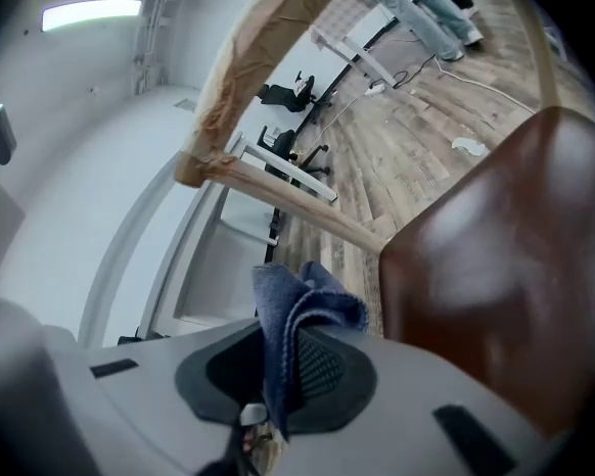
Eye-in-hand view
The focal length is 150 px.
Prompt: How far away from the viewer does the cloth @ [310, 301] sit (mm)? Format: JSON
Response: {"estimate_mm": 90}

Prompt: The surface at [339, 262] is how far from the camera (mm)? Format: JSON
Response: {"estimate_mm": 828}

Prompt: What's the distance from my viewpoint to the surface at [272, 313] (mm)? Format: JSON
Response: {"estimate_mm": 85}

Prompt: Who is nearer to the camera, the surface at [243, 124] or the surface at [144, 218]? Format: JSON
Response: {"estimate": "surface at [144, 218]"}

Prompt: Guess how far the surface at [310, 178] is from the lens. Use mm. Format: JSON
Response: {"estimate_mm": 963}

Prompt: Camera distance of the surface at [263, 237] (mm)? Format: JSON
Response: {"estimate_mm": 1677}

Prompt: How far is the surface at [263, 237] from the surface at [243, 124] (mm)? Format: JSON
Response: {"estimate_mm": 2218}

